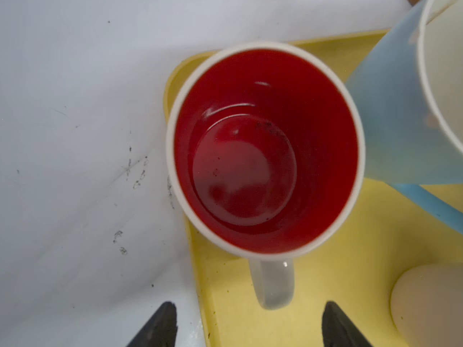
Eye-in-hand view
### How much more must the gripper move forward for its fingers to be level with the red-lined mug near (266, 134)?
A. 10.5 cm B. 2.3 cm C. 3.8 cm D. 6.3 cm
A

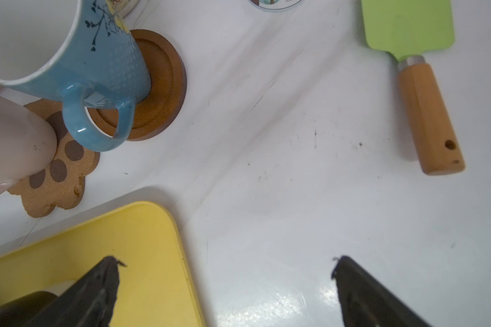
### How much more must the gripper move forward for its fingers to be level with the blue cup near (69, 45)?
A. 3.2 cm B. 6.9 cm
B

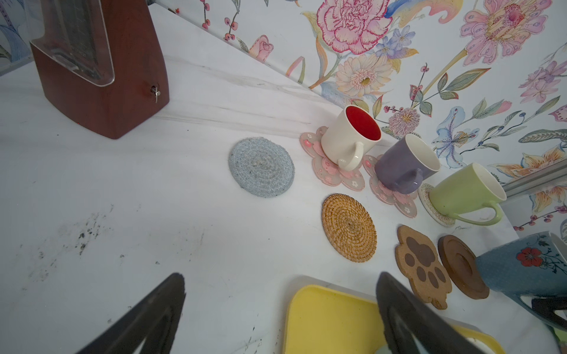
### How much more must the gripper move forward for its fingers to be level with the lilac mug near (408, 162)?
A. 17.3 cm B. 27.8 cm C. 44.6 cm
B

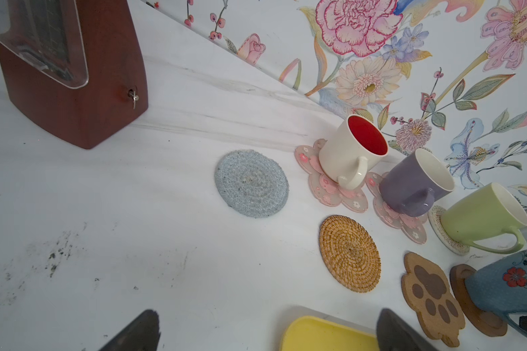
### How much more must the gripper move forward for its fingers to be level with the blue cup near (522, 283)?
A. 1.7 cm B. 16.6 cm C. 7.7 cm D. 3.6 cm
B

